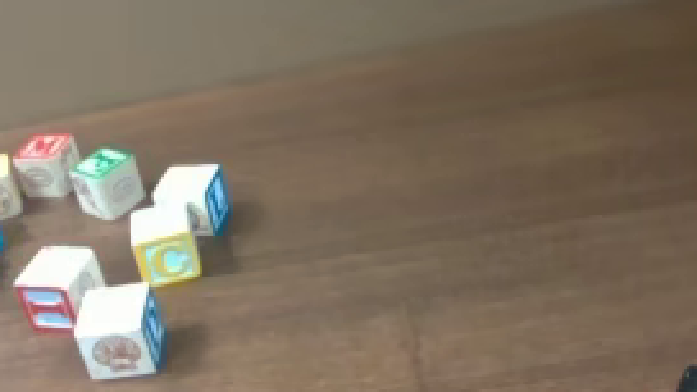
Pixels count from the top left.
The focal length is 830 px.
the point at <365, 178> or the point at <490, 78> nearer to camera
The point at <365, 178>.
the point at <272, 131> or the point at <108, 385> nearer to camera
The point at <108, 385>.
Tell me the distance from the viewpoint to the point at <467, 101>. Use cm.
55.6 cm.
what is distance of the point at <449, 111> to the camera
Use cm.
54.9 cm.
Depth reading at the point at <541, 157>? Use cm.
48.7 cm.
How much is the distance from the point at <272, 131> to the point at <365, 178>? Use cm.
9.5 cm.
